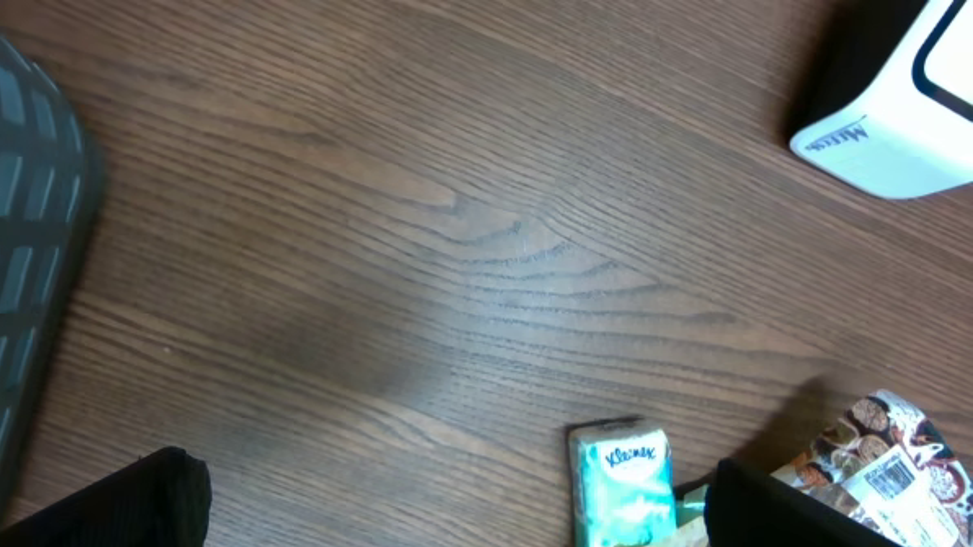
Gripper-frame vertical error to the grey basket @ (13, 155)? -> Roughly 3.6 cm up.
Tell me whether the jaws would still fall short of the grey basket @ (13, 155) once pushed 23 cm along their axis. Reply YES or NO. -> NO
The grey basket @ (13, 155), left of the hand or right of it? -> Confirmed: left.
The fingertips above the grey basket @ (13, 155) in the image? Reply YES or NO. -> NO.
